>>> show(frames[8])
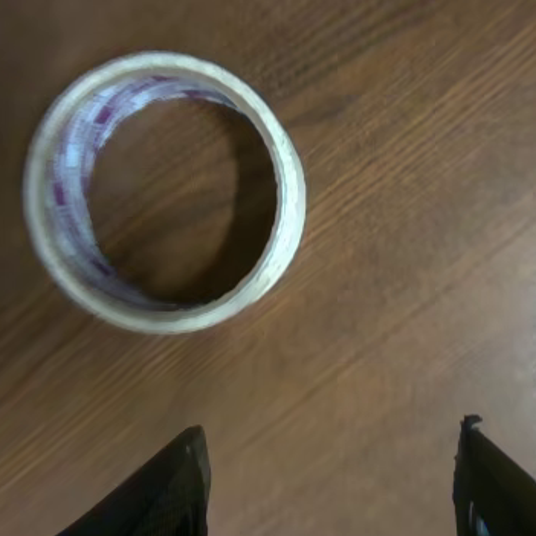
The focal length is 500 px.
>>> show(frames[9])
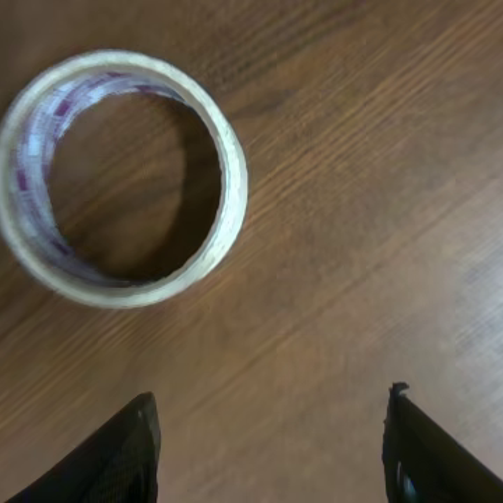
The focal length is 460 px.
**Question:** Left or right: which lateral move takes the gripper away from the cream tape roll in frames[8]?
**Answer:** right

